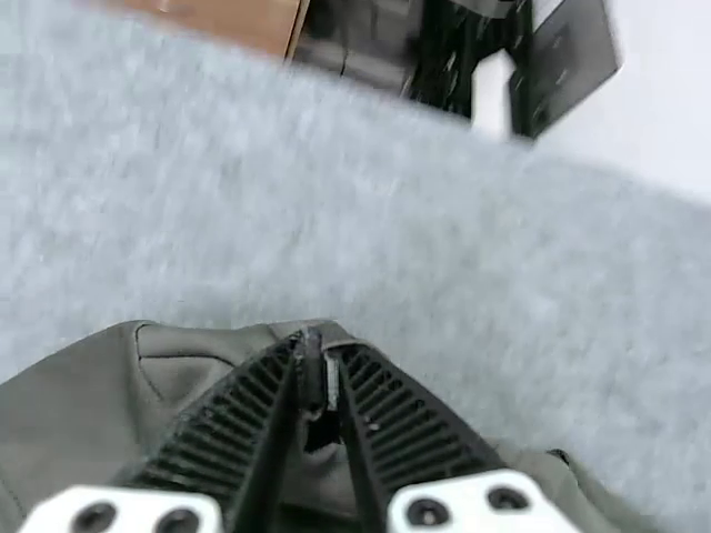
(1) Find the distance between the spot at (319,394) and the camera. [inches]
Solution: 4.9 inches
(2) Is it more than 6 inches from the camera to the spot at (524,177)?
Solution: yes
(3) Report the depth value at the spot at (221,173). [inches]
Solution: 10.6 inches
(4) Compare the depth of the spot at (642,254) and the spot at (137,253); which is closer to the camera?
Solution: the spot at (137,253)
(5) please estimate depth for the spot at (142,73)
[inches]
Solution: 11.0 inches
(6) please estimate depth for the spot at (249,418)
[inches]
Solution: 3.8 inches
